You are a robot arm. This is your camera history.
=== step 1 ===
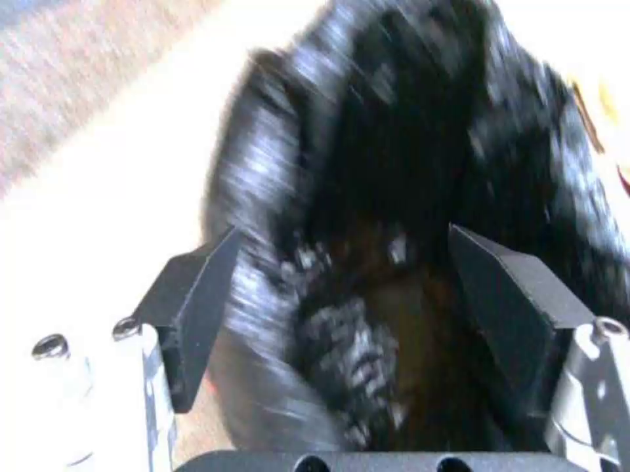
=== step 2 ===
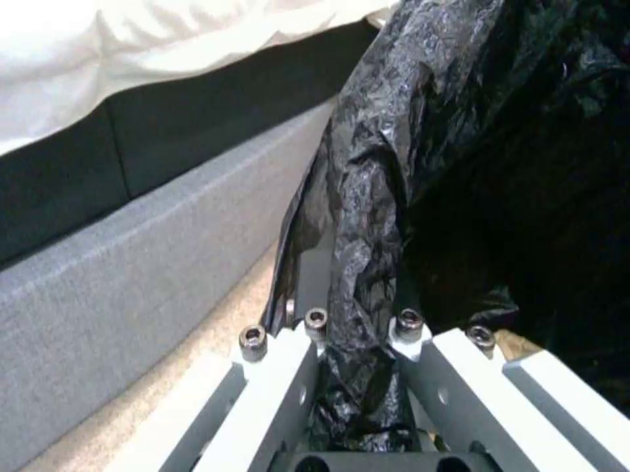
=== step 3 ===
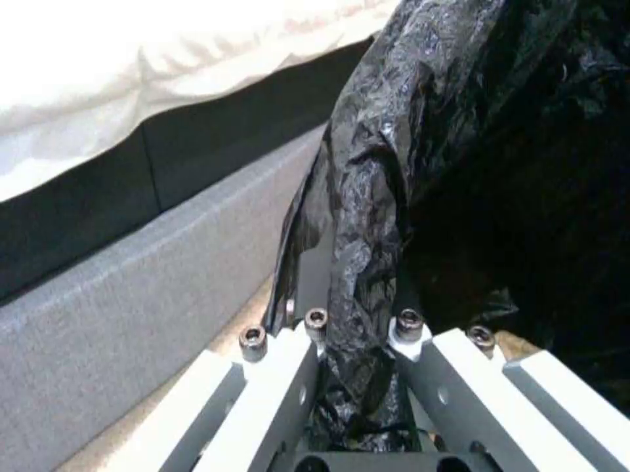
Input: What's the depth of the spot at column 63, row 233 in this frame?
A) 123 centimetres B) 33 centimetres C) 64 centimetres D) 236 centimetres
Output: B) 33 centimetres
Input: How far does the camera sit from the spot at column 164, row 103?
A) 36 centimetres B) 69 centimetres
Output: A) 36 centimetres
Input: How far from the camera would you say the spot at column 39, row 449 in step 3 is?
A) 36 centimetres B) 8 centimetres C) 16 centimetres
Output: A) 36 centimetres
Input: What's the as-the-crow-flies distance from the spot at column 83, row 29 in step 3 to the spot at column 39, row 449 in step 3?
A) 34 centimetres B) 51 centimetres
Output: A) 34 centimetres
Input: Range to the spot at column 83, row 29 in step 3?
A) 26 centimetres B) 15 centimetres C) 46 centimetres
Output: A) 26 centimetres
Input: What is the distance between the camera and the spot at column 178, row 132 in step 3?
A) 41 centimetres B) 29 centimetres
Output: A) 41 centimetres
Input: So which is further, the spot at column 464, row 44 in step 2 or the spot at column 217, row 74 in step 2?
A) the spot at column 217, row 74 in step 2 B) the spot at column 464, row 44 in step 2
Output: A) the spot at column 217, row 74 in step 2
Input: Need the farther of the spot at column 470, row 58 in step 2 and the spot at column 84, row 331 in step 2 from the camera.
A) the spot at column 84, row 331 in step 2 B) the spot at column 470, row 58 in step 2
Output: A) the spot at column 84, row 331 in step 2
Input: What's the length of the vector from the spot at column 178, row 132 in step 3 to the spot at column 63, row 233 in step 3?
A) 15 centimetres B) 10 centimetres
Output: A) 15 centimetres
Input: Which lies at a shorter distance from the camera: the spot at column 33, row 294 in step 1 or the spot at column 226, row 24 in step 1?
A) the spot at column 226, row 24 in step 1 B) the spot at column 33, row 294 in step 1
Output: B) the spot at column 33, row 294 in step 1
